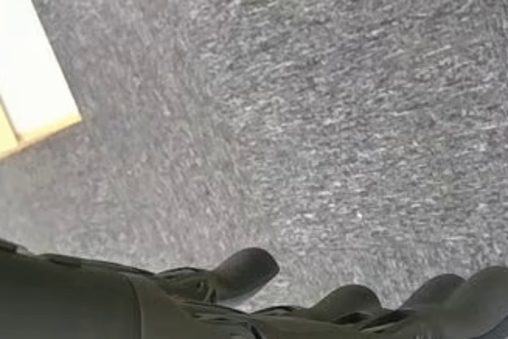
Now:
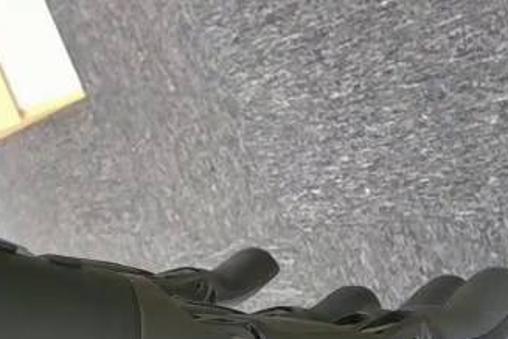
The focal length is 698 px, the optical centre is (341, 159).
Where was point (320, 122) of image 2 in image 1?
[313, 147]
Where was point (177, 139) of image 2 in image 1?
[173, 163]
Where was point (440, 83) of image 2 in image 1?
[430, 111]
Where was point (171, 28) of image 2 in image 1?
[167, 55]
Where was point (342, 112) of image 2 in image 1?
[334, 138]
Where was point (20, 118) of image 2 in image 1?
[17, 142]
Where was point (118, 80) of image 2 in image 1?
[115, 104]
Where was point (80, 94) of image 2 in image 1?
[76, 117]
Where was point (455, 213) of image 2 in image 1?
[446, 239]
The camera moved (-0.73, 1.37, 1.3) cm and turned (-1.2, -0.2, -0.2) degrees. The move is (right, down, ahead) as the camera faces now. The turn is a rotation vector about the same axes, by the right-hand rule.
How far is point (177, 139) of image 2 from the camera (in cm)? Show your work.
Same point in image 1: (173, 163)
Lens distortion: small
Corrected for the turn = (173, 163) rotated by (1.2, 0.2, 0.2) degrees = (176, 148)
Disparity in y = 148 - 139 = 9 px, too small to triangulate
Depth by eye ≈ 117.4 cm
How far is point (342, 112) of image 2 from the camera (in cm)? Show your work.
Same point in image 1: (334, 138)
Lens distortion: small
Corrected for the turn = (334, 138) rotated by (1.2, 0.2, 0.2) degrees = (337, 123)
Disparity in y = 123 - 112 = 11 px
Pixels from centre = 123 - 159 = -36 px
Depth = (focal length * move down - pixels from centre * move ahead) / disparity = (698 * 1.37 - (-36) * 1.3) / 11 = (956.26 - (-46.8)) / 11 = 1003.06 / 11 = 91.2 cm
